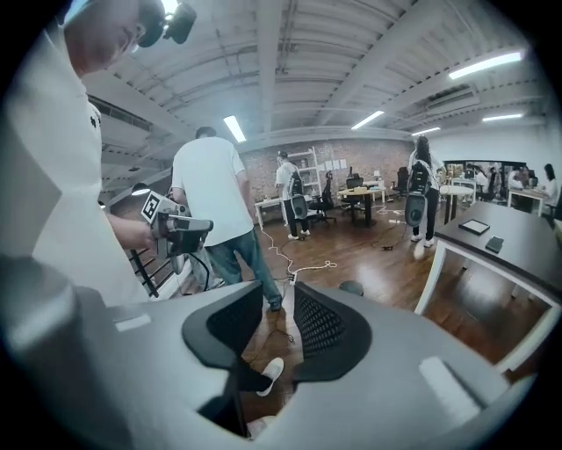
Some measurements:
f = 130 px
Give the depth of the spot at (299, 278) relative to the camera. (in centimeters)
145.9 centimeters
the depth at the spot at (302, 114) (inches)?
119.0 inches
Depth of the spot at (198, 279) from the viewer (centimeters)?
146.8 centimeters
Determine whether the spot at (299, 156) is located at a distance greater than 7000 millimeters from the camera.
no
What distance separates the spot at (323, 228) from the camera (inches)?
110.7 inches
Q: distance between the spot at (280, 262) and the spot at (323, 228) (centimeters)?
139.1 centimeters
